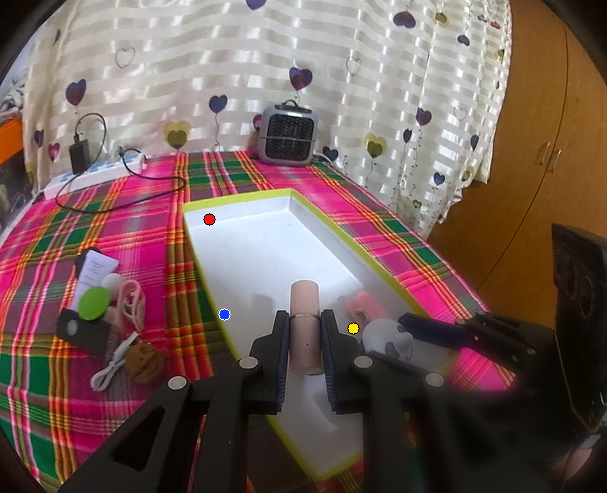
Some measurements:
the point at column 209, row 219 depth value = 264 mm
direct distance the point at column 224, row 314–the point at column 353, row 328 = 110 mm
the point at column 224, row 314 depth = 182 mm
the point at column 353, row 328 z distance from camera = 194 mm
